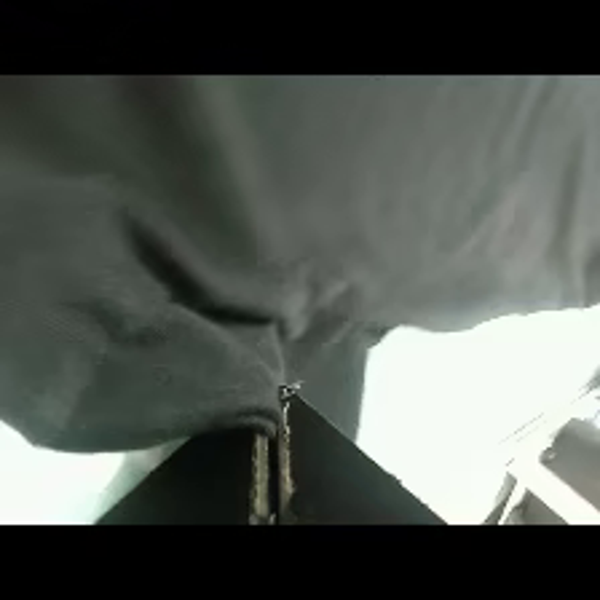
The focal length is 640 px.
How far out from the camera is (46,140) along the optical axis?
0.145m

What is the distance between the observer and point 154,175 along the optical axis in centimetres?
17.0

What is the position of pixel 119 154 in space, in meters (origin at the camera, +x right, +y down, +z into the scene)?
(-0.040, -0.039, 0.159)

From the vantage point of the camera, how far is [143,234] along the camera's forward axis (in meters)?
0.173

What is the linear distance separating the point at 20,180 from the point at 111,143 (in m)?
0.024

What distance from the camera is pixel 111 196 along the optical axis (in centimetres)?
16.1

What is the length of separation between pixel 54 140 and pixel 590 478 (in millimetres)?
575

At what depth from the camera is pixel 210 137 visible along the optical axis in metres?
0.174

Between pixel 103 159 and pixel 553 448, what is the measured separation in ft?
1.885

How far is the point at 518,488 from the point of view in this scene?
0.597 meters

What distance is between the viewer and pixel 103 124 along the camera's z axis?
6.02 inches

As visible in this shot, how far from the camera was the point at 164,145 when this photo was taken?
167 mm

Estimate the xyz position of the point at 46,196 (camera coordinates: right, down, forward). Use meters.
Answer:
(-0.054, -0.026, 0.150)

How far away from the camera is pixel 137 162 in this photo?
164 millimetres

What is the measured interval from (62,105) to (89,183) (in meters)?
0.019

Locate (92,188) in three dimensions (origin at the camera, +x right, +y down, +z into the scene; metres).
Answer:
(-0.045, -0.029, 0.156)
